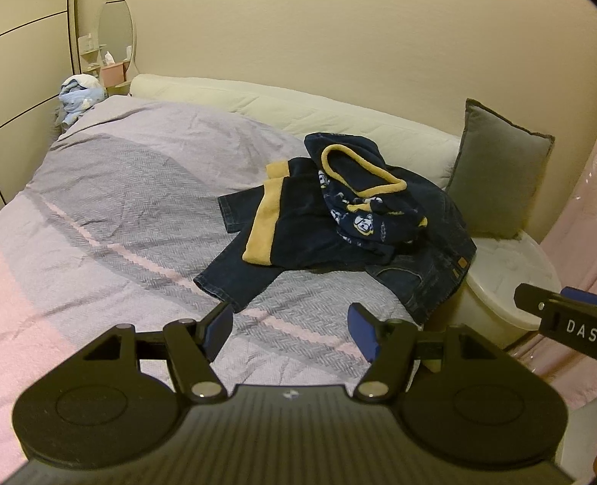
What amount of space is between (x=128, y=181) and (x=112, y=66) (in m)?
1.01

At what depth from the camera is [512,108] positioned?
27.28 inches

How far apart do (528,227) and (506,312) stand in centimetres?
49.1

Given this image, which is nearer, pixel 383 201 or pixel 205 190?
pixel 383 201

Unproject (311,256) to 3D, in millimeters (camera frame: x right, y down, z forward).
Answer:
(29, 30, 647)

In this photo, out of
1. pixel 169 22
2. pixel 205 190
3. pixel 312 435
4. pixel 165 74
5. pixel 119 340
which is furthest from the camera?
pixel 165 74

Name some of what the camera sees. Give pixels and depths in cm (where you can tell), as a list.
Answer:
- striped lilac bedspread (124, 209): 66.7 cm
- yellow band (265, 222)
- cream headboard cushion (296, 113): 88.0 cm

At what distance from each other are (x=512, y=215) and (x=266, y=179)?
0.82m

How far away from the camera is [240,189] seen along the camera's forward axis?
0.79 meters

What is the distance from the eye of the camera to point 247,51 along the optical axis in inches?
36.93

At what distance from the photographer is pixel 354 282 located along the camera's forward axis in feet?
2.02

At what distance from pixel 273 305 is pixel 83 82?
1584 millimetres

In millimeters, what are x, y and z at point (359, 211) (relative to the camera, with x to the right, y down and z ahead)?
(137, -68, 639)

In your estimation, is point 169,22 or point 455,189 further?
point 169,22

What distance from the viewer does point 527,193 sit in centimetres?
74.6

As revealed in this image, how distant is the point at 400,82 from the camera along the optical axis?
2.695ft

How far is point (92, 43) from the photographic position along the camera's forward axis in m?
1.09

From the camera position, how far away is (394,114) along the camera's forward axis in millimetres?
897
